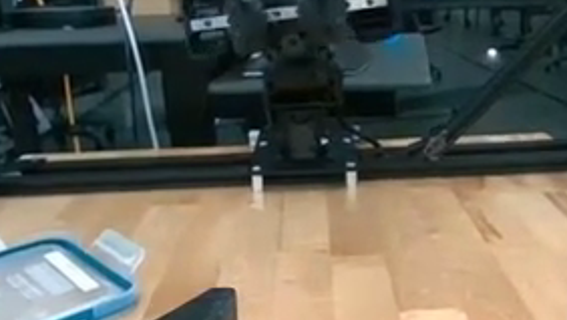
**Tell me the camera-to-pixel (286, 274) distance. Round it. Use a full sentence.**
From where the picture was taken, pixel (286, 274) is about 21 in away.

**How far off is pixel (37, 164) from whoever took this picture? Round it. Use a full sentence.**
From the lens, pixel (37, 164) is about 33 in away.

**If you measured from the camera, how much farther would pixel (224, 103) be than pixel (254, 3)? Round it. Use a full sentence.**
Relative to the camera, pixel (224, 103) is deeper than pixel (254, 3) by 20 in.

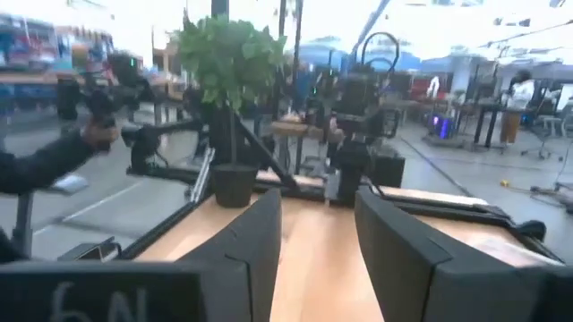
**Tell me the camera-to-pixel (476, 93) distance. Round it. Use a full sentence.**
From where the picture was taken, pixel (476, 93) is about 185 in away.

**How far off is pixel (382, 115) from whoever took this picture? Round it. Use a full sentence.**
From the lens, pixel (382, 115) is about 22 in away.

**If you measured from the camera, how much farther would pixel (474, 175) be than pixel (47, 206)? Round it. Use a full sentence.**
Relative to the camera, pixel (474, 175) is deeper than pixel (47, 206) by 59 in.

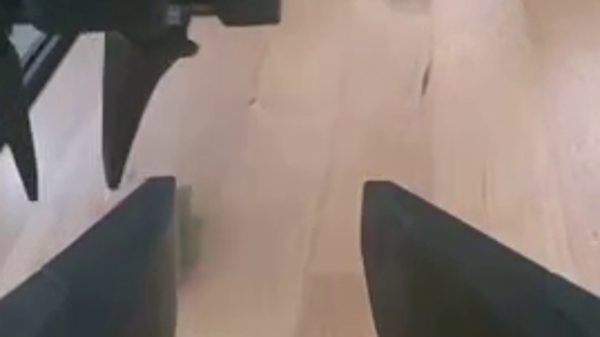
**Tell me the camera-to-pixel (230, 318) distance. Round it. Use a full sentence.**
From where the picture was taken, pixel (230, 318) is about 11 in away.

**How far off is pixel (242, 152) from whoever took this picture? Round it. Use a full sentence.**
From the lens, pixel (242, 152) is about 14 in away.

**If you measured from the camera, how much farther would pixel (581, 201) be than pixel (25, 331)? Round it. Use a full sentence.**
Relative to the camera, pixel (581, 201) is deeper than pixel (25, 331) by 9 in.

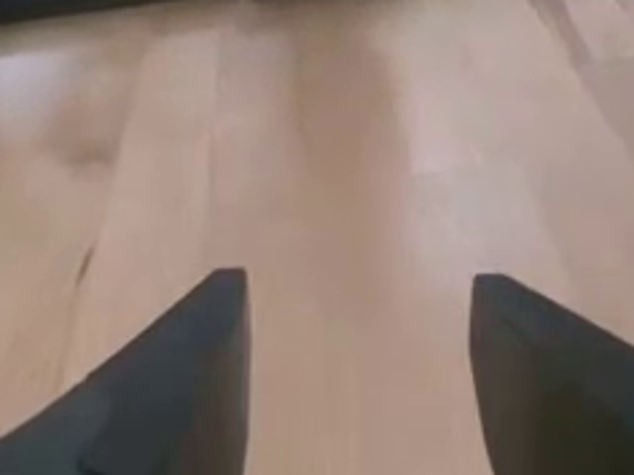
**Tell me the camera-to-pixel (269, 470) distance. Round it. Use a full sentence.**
From where the picture was taken, pixel (269, 470) is about 11 in away.

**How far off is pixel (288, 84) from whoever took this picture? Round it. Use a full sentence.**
From the lens, pixel (288, 84) is about 19 in away.

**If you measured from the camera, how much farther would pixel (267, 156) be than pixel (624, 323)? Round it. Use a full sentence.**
Relative to the camera, pixel (267, 156) is deeper than pixel (624, 323) by 4 in.

